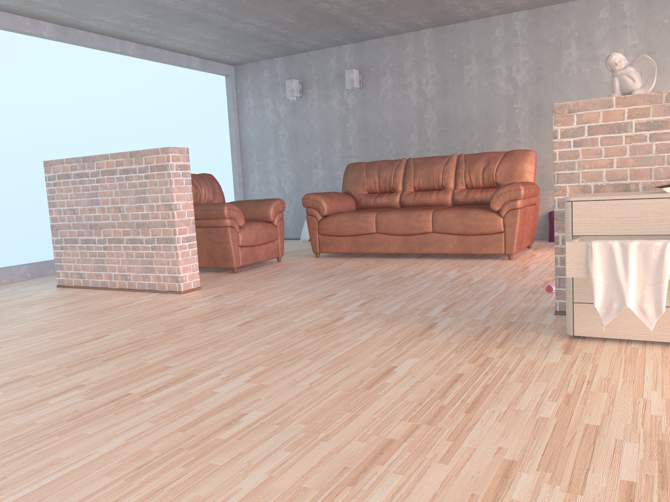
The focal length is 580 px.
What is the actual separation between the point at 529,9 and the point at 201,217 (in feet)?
13.6

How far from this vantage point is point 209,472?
4.92ft

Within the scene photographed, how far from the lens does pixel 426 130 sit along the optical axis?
273 inches

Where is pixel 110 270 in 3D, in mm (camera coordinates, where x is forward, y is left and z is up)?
(4551, 1763, -151)

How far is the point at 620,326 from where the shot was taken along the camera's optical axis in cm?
240

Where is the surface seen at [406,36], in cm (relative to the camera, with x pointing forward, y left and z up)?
(691, -85, 256)

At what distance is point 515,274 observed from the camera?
424 centimetres

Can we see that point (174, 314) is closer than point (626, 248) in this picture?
No

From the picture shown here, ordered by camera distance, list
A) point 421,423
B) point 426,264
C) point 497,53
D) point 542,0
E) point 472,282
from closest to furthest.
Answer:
point 421,423 → point 472,282 → point 426,264 → point 542,0 → point 497,53

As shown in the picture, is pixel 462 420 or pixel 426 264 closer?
pixel 462 420

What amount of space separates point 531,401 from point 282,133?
259 inches

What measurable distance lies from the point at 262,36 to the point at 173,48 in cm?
116

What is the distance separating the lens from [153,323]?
10.8 ft

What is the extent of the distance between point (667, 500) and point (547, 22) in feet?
19.4

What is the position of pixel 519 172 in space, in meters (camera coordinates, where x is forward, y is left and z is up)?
(5.49, -1.75, 0.75)

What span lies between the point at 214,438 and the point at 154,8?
4.89m

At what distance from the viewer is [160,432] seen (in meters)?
1.78

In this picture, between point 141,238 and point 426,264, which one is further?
point 426,264

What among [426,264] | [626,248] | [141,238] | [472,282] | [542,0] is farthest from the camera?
[542,0]

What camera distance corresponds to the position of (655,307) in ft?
7.03

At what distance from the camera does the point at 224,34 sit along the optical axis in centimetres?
652

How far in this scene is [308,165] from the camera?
7.79 metres

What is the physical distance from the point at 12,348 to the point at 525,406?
2.47m
